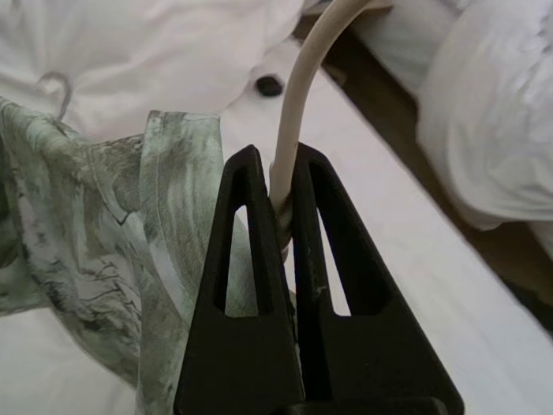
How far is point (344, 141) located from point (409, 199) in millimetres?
180

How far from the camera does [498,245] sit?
5.539 feet

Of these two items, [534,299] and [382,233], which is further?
[534,299]

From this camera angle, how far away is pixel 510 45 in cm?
128.9

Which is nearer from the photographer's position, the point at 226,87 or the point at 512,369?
the point at 512,369

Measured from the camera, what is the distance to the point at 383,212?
0.921 m

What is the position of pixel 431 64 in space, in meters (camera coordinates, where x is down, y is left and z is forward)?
(-0.434, -0.465, 1.581)

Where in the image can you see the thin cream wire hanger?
(300,76)

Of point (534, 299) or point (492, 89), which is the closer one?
point (492, 89)

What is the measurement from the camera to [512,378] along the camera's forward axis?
74.3 centimetres

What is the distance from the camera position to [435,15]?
60.95 inches

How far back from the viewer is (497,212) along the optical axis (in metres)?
1.298

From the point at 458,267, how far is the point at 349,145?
1.043 ft

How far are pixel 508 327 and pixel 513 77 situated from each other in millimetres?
701

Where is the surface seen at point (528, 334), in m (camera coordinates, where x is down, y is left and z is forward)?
(0.188, -0.371, 0.803)

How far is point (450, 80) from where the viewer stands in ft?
4.487

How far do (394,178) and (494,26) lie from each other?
61.2cm

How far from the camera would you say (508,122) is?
4.127 feet
